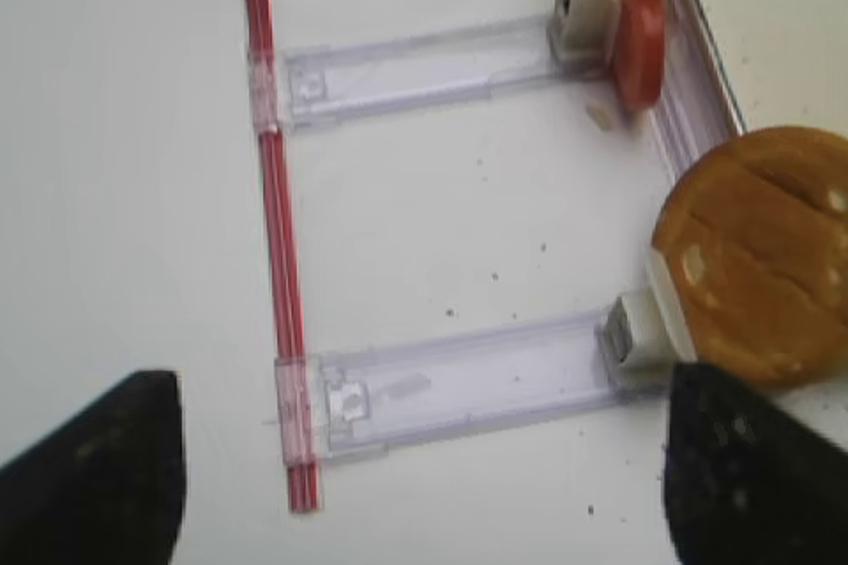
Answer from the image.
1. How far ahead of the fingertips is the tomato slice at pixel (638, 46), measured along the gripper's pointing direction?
22 cm
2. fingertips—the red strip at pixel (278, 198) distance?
25 cm
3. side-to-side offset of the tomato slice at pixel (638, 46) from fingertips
8 cm right
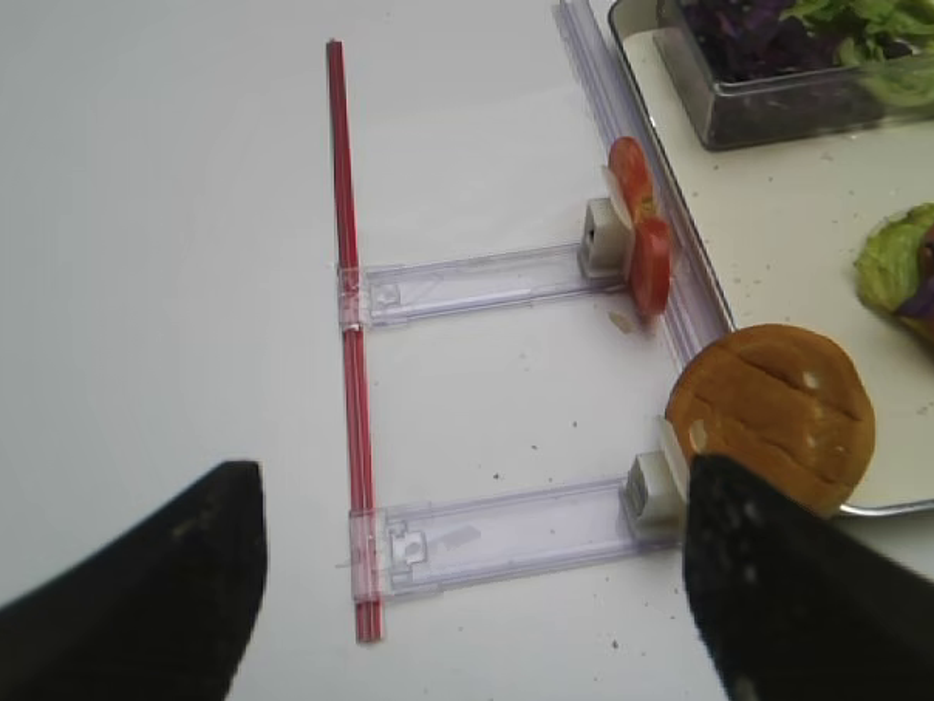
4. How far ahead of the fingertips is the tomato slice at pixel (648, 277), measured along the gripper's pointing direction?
23 cm
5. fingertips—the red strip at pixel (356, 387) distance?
26 cm
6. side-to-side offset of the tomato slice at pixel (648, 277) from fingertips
8 cm right
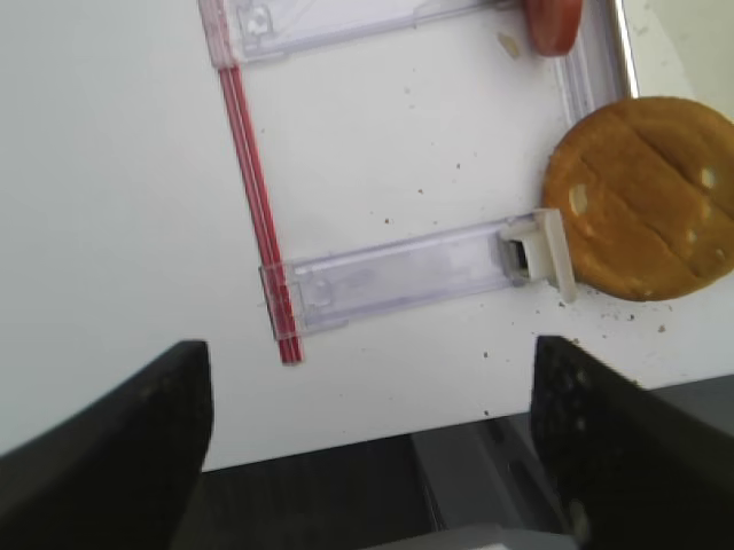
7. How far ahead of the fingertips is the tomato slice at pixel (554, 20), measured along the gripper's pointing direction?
15 cm
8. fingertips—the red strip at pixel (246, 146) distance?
19 cm
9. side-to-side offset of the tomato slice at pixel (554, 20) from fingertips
8 cm right
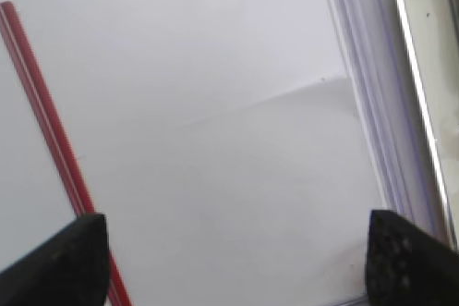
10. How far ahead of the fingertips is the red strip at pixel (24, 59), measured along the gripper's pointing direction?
13 cm
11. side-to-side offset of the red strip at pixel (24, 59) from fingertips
11 cm left
